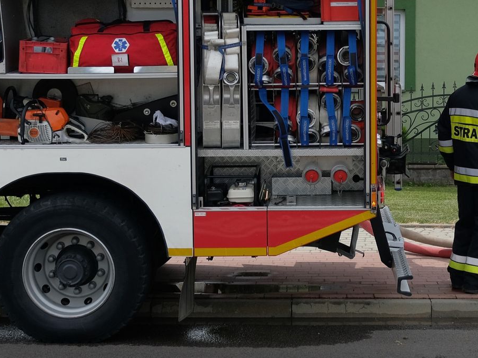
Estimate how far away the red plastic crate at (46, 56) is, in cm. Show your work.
Edge pixels: (18, 56), (68, 56)
True size ≈ 33.7 cm
Size in pixels = 68 − 18 = 50 px
Focal length ≈ 870 px
Distance = focal length × true size / size in pixels = 870 × 33.7 / 50 = 586.4 cm
